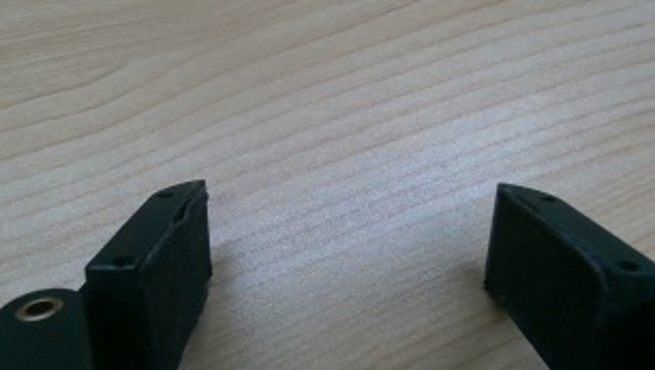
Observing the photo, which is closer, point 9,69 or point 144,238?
point 144,238

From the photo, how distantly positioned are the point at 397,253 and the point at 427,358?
0.079 ft

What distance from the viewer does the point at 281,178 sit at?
0.12 meters

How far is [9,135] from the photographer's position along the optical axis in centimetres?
12.2

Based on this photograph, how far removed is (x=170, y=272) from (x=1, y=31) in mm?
124

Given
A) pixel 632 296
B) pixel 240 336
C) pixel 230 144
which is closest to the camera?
pixel 632 296

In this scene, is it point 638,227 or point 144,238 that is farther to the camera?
point 638,227

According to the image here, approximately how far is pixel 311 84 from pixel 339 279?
5.9 cm

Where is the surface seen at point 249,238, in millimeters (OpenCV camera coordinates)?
(-19, 13, 110)

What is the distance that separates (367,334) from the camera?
100mm

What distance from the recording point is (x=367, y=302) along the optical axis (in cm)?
10.4

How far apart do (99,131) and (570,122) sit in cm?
13.0

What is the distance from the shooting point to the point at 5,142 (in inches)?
4.75

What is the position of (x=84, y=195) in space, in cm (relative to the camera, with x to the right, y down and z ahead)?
(-6.1, 0.3, 11.4)

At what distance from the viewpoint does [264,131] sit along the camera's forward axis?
12.6 cm

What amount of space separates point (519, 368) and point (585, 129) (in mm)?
70

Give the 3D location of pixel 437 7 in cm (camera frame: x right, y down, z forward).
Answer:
(3.6, -5.9, 15.5)

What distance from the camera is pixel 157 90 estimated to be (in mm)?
132

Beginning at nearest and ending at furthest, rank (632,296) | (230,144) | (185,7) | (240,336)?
(632,296) < (240,336) < (230,144) < (185,7)

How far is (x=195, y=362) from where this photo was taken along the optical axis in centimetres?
9.5

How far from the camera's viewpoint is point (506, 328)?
0.10 metres

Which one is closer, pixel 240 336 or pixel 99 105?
pixel 240 336

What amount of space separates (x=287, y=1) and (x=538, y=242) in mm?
114
